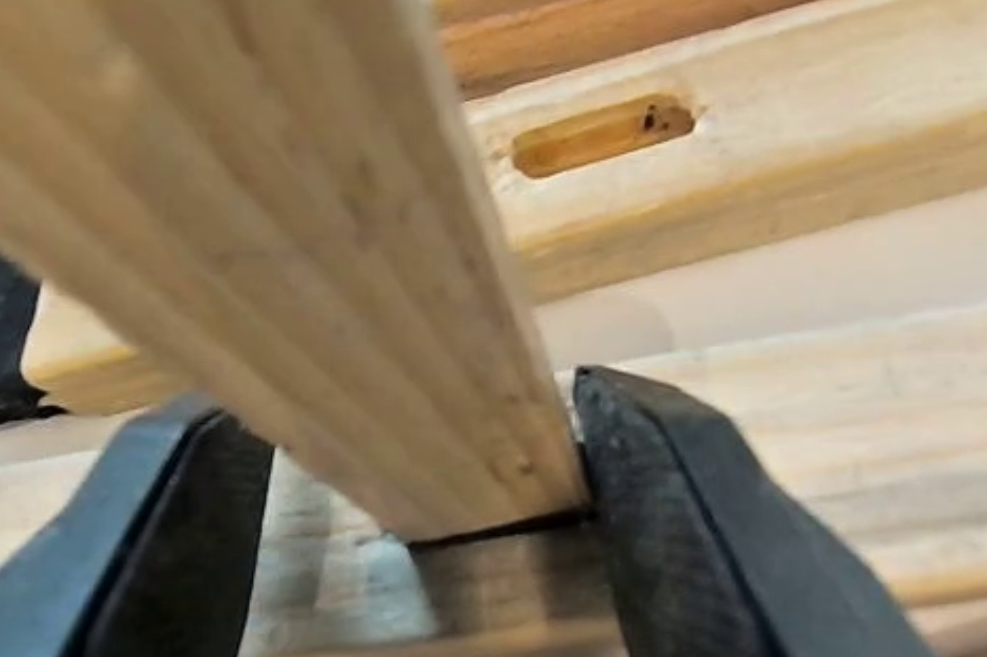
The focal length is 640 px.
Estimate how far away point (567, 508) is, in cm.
9.0
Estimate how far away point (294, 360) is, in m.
0.06
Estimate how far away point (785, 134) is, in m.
0.12
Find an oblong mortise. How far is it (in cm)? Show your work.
Location: (599, 134)
Edge pixels: (512, 159), (687, 110)
Size in the image = sqrt((687 - 512)^2 + (159 - 110)^2) = 182 px
Physical size ≈ 3.5 cm
Distance from the camera = focal length * physical size / size in the image = 640 * 3.5 / 182 = 12.3 cm
